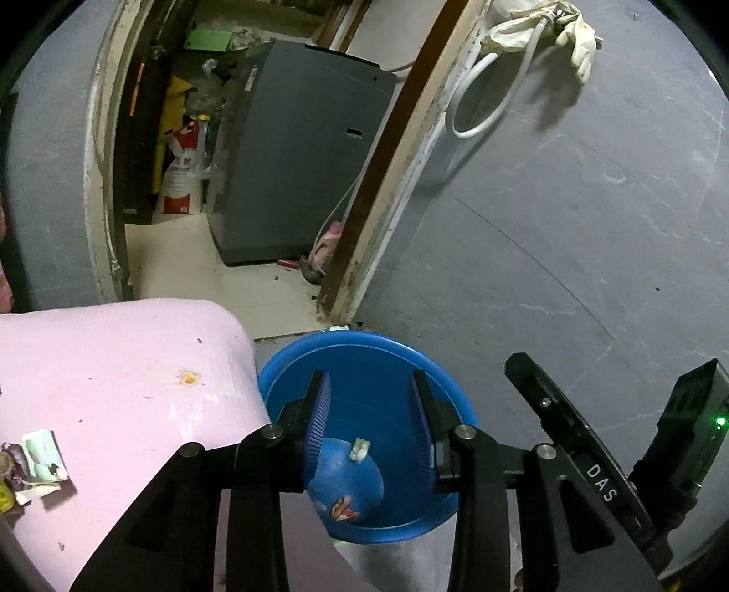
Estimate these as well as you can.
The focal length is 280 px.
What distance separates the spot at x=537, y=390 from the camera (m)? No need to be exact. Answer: About 0.13 m
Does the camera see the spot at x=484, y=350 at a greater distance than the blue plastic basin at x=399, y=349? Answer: Yes
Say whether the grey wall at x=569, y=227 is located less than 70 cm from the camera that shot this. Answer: Yes
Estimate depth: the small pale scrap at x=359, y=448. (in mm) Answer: About 482 mm
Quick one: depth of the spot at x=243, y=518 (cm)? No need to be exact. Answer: About 4 cm
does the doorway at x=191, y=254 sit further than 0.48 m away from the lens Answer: Yes
